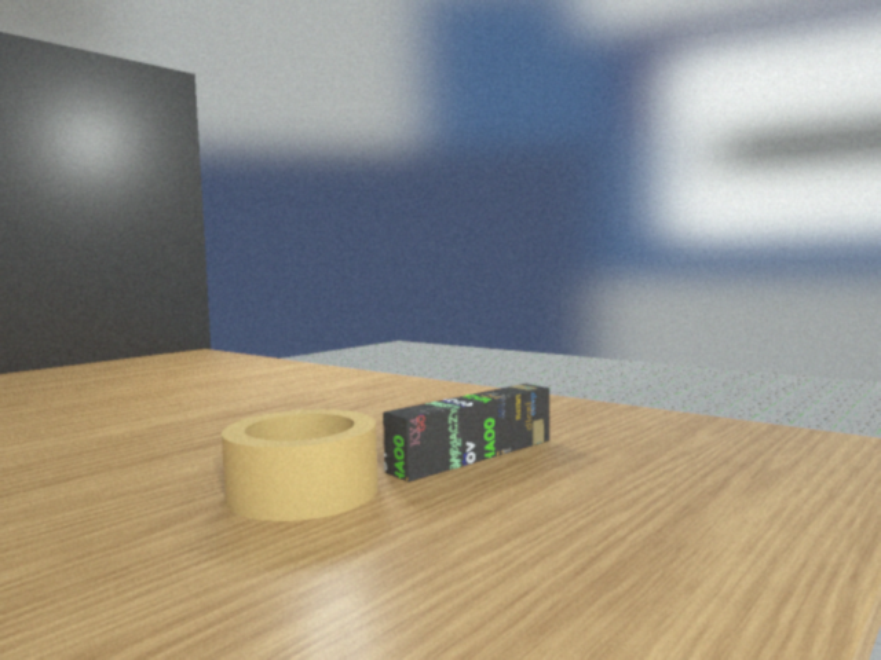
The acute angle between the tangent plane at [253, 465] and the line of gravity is 0°.
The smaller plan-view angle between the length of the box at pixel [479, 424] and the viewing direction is 50°.
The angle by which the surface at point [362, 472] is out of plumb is 0°.
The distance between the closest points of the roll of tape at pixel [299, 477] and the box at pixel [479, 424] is 0.013 m.
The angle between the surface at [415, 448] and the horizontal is 90°.
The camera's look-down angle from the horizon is 6°.
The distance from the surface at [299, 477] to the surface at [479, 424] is 0.166 m.
